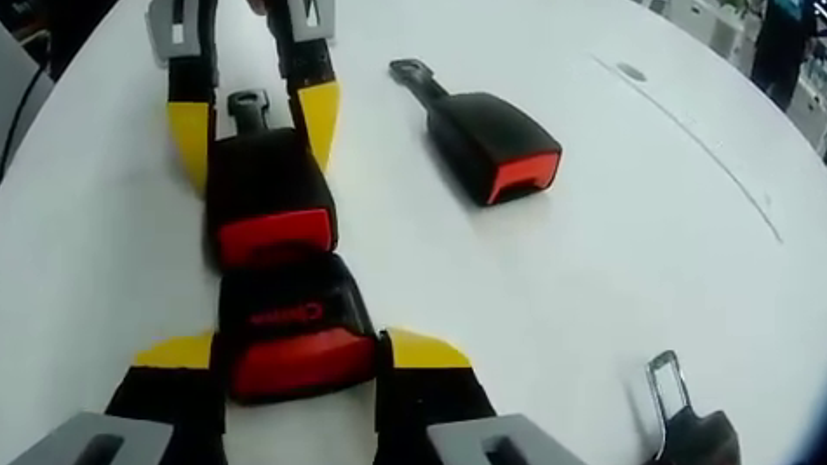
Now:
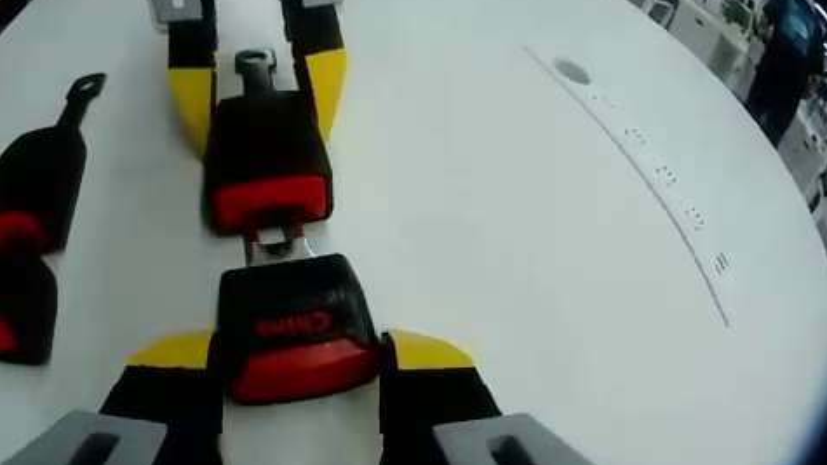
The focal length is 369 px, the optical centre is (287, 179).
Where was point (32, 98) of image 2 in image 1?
hidden
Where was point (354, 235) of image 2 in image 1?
[564, 204]
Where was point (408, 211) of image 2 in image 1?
[584, 184]
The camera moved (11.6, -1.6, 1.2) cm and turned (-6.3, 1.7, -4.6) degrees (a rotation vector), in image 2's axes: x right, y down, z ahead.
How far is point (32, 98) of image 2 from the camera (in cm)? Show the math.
In image 1: hidden, so can't triangulate
Depth ≈ 23.8 cm
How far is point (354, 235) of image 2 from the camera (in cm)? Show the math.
In image 1: (564, 204)
Lens distortion: too large to triangulate
Depth ≈ 15.0 cm
